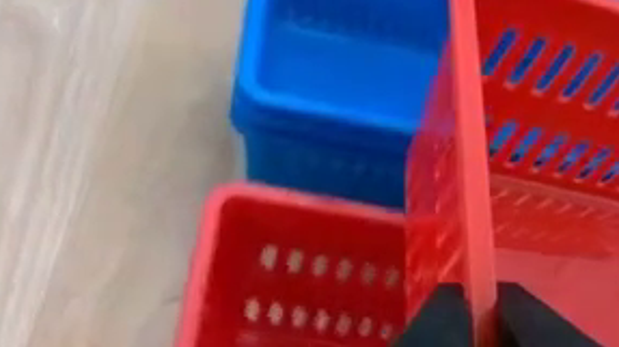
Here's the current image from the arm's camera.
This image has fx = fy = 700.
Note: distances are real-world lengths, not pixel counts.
distance from the point at <607, 14> to the point at <510, 52> is roughly 2.2 centimetres
The point at <130, 343> sits 21.4 centimetres from the camera.
The camera sees the point at <494, 35> at a depth of 15.0 centimetres.
Subtracting the depth of the point at <479, 317> from that of the point at <270, 50> gives 19.9 centimetres.
Comparing the point at <607, 14> with the point at <130, 102>, the nearer to the camera is the point at <607, 14>.
distance from the point at <130, 343> to the point at <130, 102> is roughly 9.7 centimetres
The distance from the camera to the point at <510, 52> is 15.3 centimetres.
